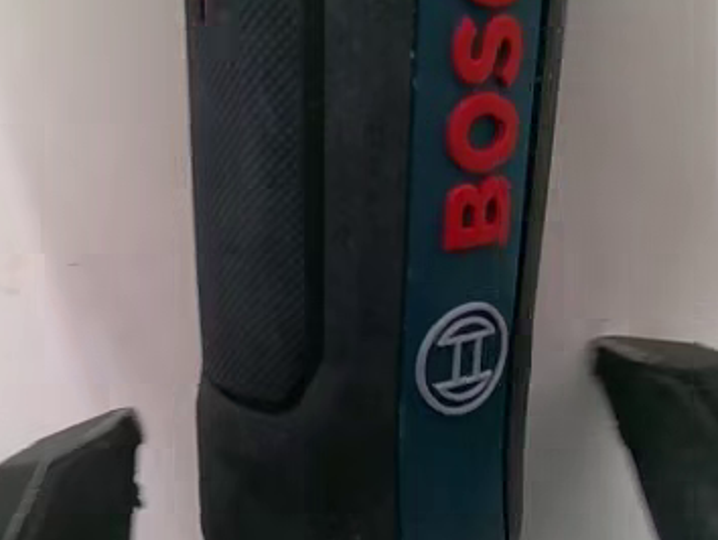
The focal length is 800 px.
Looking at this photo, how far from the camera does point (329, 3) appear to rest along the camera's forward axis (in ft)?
0.23

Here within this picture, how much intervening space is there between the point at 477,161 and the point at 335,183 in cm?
1.4

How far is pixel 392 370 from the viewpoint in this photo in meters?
0.08

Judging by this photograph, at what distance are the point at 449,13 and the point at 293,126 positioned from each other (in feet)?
0.06

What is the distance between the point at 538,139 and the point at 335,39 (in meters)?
0.02

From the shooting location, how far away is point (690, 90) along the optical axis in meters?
0.09

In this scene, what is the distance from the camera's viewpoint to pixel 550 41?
0.261 feet

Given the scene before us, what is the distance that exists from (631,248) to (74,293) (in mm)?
75

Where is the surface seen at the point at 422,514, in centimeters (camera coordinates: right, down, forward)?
(0.7, 2.7, 8.5)

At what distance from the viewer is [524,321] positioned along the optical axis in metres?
0.09

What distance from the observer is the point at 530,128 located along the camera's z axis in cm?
7.9

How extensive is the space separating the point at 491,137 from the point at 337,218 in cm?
1.7

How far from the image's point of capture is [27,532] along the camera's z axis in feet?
0.23

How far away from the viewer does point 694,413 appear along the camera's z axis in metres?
0.08

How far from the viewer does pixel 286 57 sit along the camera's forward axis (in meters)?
0.07

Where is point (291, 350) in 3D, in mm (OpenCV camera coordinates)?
(-7, 8, 80)

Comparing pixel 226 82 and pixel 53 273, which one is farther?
pixel 53 273

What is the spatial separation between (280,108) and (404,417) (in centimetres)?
3.3

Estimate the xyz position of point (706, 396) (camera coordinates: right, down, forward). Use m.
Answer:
(0.034, 0.013, 0.080)

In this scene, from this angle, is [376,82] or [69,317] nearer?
[376,82]
